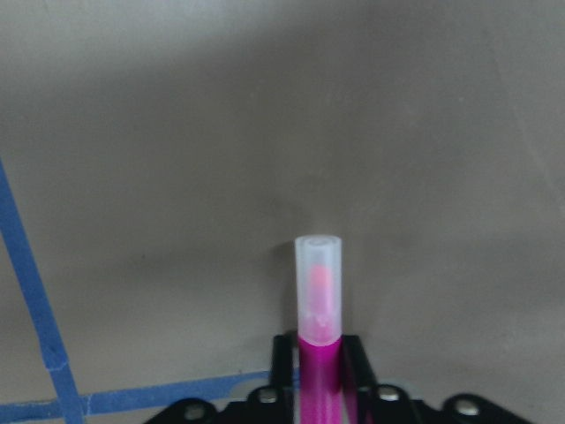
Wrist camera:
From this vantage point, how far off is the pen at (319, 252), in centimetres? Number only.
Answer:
14.4
